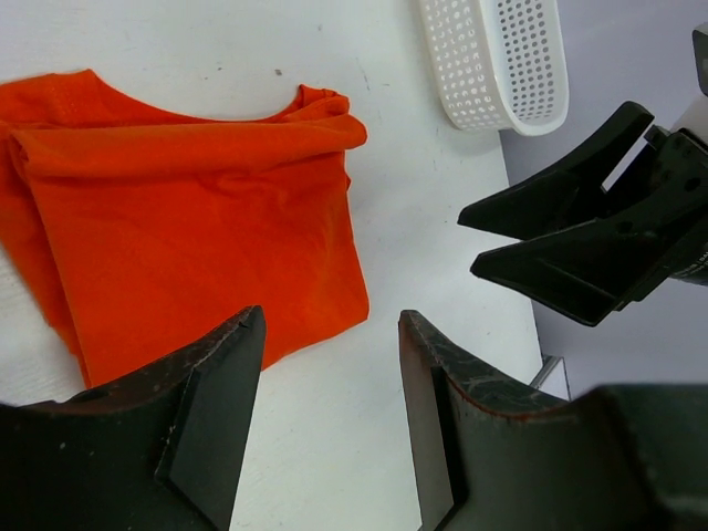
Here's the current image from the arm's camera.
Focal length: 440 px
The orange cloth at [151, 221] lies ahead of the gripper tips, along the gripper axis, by 10.3 cm.
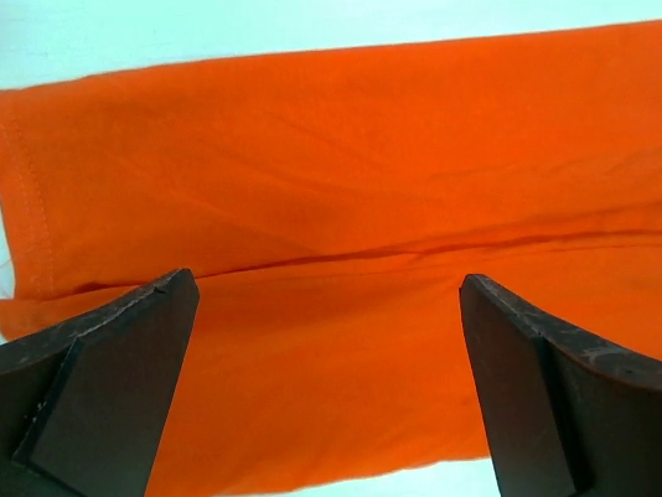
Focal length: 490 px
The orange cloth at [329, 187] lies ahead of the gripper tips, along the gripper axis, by 8.7 cm.
